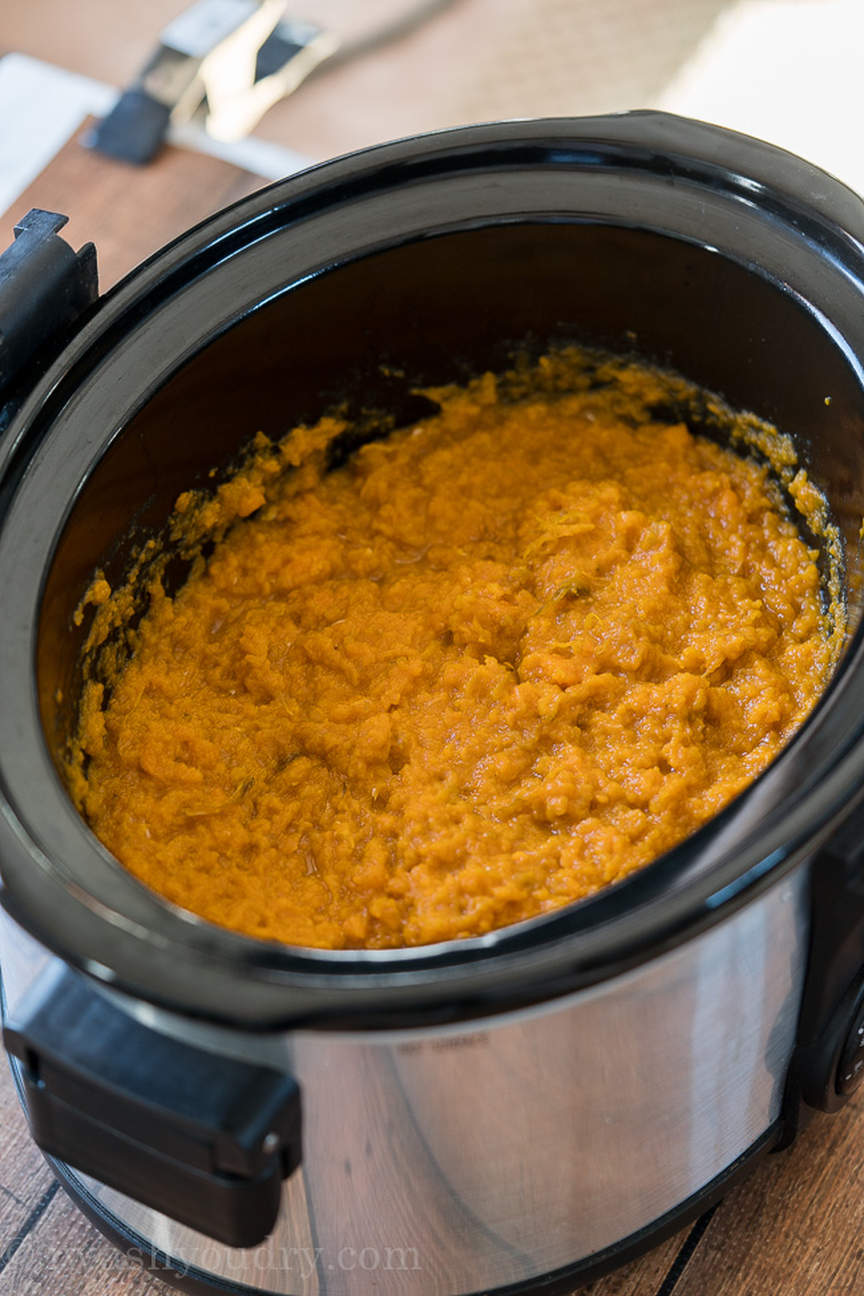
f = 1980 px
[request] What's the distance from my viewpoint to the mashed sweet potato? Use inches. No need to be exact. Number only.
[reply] 24
